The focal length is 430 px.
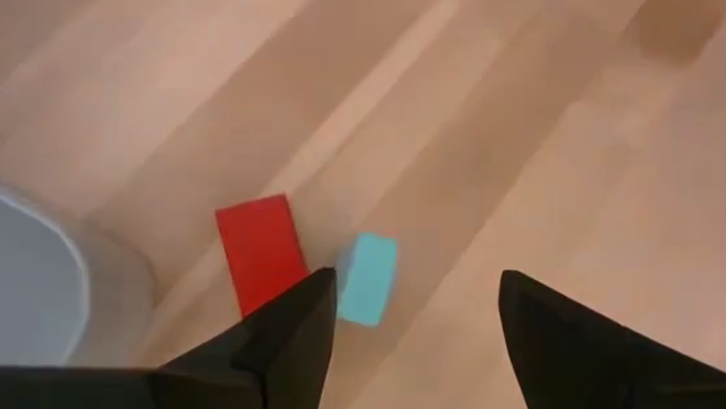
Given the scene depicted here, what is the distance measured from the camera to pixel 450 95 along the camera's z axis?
22.5 cm

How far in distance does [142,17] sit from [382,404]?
21.3cm

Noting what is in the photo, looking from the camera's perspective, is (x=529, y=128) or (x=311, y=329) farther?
(x=529, y=128)

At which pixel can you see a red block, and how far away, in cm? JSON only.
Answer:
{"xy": [261, 253], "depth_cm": 18.4}

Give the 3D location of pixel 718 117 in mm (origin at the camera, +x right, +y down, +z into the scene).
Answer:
(220, -54, 252)

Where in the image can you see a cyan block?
(366,278)

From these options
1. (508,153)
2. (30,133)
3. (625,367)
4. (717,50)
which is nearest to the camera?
(625,367)

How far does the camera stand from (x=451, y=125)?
0.22 metres

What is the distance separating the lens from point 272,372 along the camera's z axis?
0.204ft

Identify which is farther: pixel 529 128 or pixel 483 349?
pixel 529 128

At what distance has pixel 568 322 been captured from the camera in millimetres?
72

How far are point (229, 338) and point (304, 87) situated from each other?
0.540ft

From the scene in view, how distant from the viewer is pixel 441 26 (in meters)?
0.23

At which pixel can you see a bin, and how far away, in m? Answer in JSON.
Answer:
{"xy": [15, 291], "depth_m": 0.178}

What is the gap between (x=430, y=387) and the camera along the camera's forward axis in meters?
0.20

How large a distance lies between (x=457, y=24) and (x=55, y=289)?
23.1 cm

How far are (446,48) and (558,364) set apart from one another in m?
0.19

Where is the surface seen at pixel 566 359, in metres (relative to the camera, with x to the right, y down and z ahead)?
(0.035, 0.027, 0.071)

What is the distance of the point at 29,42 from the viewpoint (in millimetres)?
195

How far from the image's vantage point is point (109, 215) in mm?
189
